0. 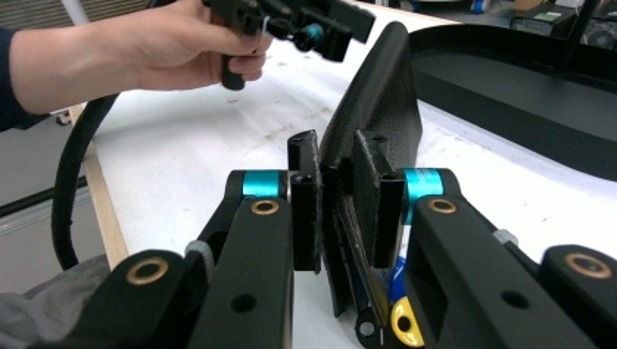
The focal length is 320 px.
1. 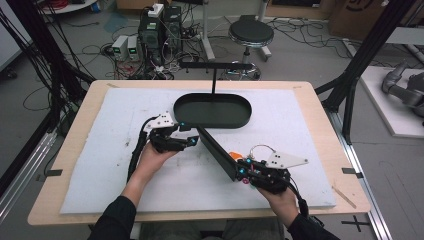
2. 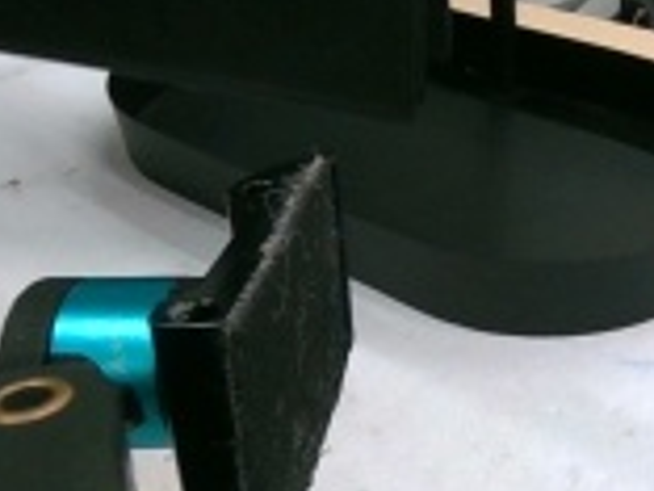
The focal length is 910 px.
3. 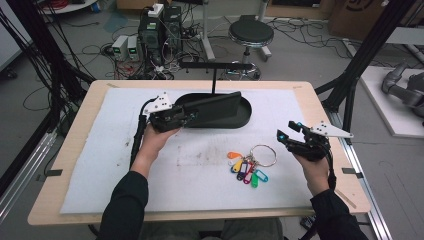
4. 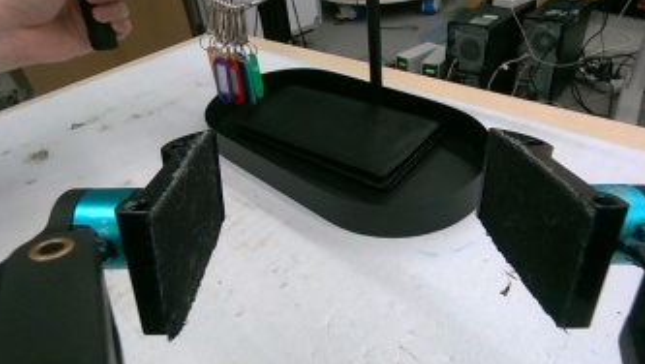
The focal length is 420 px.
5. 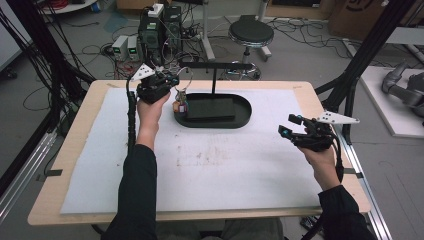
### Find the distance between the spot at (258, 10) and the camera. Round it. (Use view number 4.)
150 cm

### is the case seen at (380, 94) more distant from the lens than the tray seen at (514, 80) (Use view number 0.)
No

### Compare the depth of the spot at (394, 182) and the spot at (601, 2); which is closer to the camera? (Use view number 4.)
The spot at (394, 182)

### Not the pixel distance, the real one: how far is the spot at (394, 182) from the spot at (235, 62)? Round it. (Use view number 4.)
19 cm

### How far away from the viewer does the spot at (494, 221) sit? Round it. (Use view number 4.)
11 cm

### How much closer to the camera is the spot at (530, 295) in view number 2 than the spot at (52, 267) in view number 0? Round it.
73 cm

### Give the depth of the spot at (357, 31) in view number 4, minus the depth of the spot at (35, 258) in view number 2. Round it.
228 cm

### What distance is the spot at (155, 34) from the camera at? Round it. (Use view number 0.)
25 cm

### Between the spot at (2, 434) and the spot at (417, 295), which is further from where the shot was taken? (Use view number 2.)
The spot at (417, 295)

